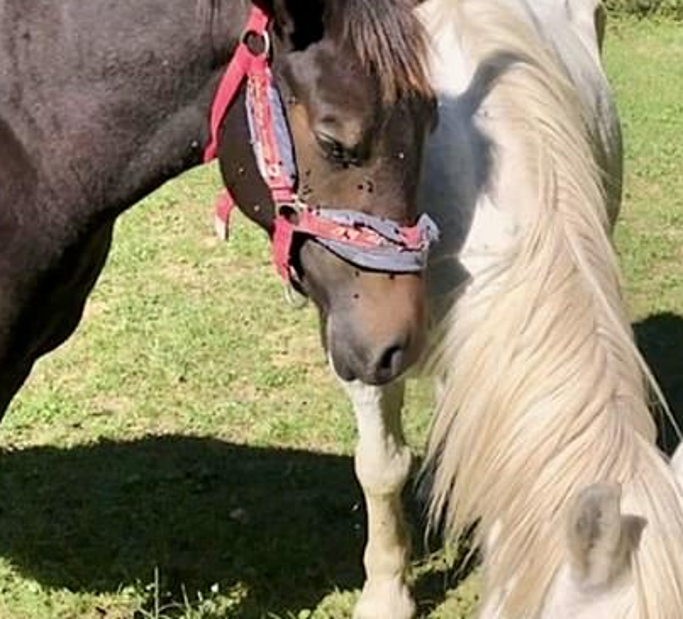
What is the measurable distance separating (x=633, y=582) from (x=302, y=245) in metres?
0.85

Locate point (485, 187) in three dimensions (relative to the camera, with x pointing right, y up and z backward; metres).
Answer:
(0.33, 0.28, -2.74)

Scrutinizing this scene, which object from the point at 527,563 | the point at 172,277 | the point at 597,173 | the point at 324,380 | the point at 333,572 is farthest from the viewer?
the point at 172,277

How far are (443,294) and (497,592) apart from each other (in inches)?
28.4

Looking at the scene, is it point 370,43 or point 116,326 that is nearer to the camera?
point 370,43

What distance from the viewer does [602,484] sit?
202 centimetres

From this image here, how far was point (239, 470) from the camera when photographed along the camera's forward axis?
13.6 feet

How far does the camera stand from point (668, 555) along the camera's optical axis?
2037 millimetres

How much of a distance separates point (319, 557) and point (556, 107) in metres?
1.55

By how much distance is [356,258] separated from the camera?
2243 millimetres

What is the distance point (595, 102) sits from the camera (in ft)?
12.8

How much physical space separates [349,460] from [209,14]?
222 centimetres

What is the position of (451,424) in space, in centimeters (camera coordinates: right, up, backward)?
(23, -24, -251)

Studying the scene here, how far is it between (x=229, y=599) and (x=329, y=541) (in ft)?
1.45

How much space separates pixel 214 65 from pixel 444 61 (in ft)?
3.06

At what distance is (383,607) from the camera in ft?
10.8

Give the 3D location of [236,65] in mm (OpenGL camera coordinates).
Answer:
(-197, 457, -2257)

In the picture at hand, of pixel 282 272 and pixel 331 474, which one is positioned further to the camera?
pixel 331 474

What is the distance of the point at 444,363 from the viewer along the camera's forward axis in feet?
8.51

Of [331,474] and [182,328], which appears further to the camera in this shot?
[182,328]

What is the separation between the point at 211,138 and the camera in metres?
2.38

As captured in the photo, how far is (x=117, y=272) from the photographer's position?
6116 millimetres

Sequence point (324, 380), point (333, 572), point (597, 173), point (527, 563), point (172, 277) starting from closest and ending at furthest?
point (527, 563) < point (597, 173) < point (333, 572) < point (324, 380) < point (172, 277)
